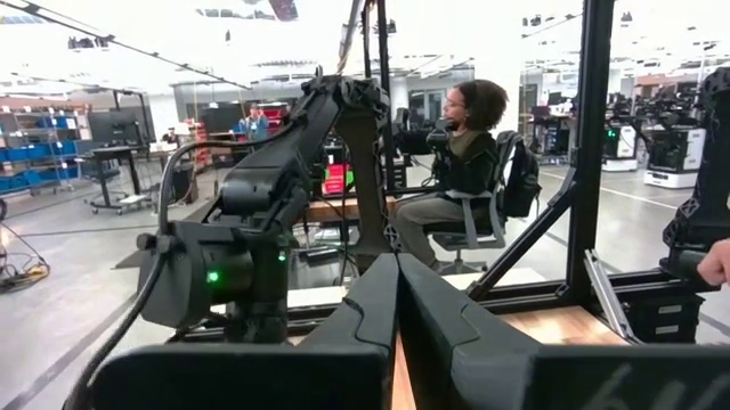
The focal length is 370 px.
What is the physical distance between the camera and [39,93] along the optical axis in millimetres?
4755

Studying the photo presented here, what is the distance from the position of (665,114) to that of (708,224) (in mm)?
5092

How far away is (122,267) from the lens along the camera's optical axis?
10.690 ft

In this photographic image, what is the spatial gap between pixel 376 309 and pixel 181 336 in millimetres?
698

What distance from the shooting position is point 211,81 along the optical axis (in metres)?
4.880

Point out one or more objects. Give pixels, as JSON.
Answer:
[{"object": "table", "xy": [345, 210]}]

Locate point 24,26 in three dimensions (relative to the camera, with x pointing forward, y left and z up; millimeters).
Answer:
(4456, 4166, 2205)

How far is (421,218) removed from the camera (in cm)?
206.5

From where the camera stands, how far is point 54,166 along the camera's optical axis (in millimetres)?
4918

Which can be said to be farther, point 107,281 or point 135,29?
point 135,29

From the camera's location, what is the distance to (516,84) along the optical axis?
16.072 ft

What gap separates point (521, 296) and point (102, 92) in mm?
5878

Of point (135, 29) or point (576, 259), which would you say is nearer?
point (576, 259)

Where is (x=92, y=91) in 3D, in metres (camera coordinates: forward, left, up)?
(4.816, 3.620, 1.536)

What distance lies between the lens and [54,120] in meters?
4.823

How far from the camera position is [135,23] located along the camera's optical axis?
177.66 inches

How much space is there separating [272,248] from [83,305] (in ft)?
10.076

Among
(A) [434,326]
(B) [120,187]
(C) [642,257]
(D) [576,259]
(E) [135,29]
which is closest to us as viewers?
(A) [434,326]
